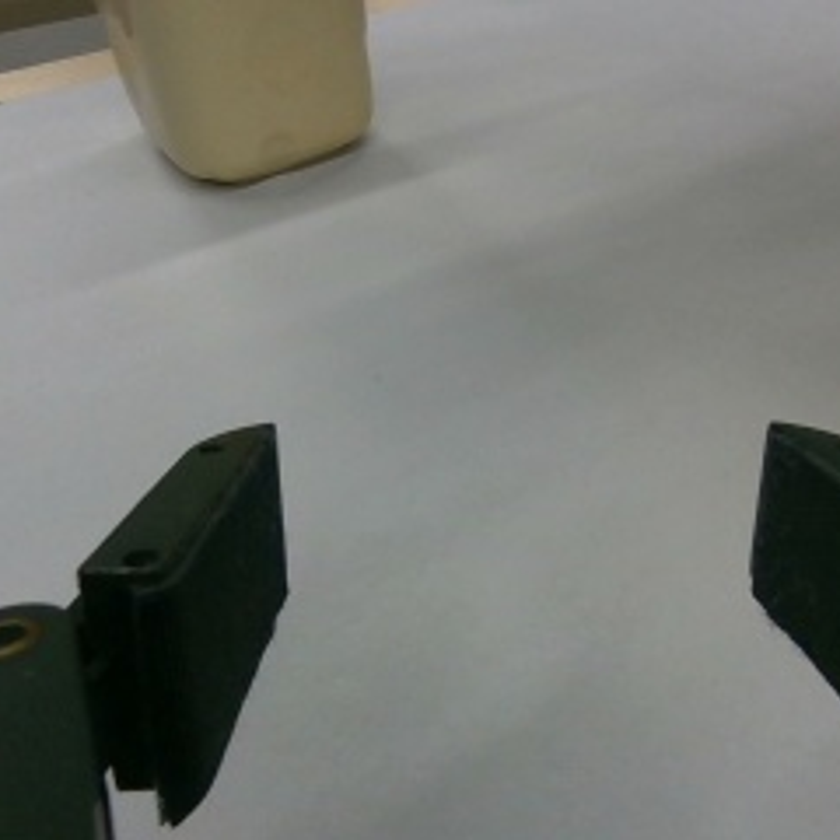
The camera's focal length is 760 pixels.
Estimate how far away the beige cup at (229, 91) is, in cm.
28.1
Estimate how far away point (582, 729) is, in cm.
15.0
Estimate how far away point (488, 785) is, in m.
0.14
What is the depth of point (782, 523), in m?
0.10
